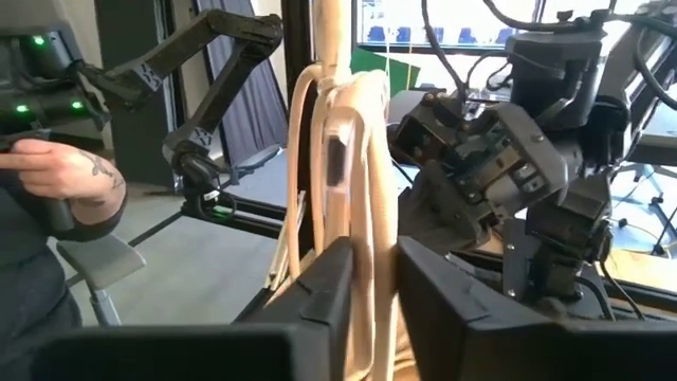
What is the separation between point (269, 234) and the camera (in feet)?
1.995

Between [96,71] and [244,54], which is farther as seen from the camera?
[244,54]

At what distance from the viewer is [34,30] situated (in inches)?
15.93

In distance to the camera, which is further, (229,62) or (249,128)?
(249,128)

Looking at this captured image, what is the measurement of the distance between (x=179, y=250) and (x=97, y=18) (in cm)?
163.9

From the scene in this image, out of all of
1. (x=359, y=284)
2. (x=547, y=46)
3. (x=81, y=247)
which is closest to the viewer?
(x=359, y=284)

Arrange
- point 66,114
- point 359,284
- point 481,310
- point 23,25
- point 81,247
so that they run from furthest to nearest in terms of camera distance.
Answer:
point 81,247, point 66,114, point 23,25, point 359,284, point 481,310

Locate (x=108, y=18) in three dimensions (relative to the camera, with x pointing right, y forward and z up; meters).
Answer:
(-1.529, 2.189, 1.101)

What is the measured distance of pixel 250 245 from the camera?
188.8 centimetres

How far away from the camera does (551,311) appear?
0.424 metres

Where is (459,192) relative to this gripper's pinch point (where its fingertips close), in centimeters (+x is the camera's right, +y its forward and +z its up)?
(6.4, 11.5, 1.7)

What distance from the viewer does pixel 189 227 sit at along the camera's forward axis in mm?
2068

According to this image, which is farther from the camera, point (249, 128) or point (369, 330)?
point (249, 128)

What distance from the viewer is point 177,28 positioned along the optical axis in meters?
2.228

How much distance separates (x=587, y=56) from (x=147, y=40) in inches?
101.90

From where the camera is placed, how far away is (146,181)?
8.355 ft

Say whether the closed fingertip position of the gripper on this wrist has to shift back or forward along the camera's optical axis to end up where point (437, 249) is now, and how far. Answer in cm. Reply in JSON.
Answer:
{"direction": "forward", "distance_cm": 11.6}

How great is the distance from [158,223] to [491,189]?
89.71 inches

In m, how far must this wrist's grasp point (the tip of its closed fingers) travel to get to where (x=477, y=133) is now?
0.142

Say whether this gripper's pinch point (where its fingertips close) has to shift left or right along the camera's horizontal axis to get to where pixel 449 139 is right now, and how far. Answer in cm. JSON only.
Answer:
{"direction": "right", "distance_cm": 6.7}

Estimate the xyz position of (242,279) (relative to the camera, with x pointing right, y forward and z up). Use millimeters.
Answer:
(-490, 1633, -430)

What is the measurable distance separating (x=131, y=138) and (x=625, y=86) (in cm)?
276.1

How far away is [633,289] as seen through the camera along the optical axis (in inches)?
17.86

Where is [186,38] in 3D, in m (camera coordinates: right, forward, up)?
(-0.236, 0.507, 0.224)

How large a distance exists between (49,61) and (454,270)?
558 millimetres

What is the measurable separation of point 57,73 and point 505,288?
2.134 ft

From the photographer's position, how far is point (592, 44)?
23.3 centimetres
